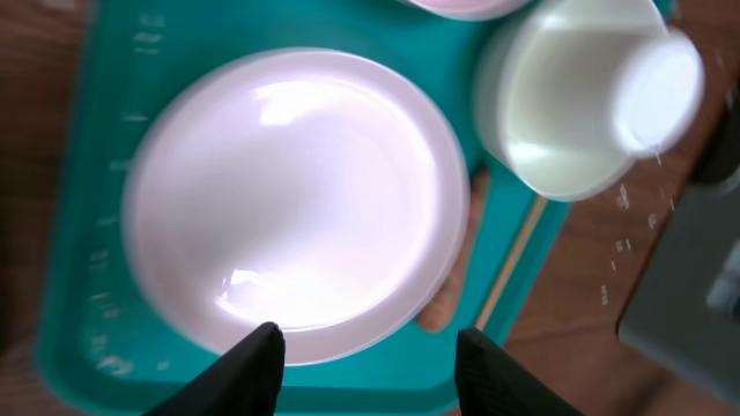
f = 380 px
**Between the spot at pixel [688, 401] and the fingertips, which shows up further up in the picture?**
the fingertips

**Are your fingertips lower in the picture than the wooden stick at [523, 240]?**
yes

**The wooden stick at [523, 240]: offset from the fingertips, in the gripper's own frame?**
right by 119 mm, down by 79 mm, forward by 182 mm

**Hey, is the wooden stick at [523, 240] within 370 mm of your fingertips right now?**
yes

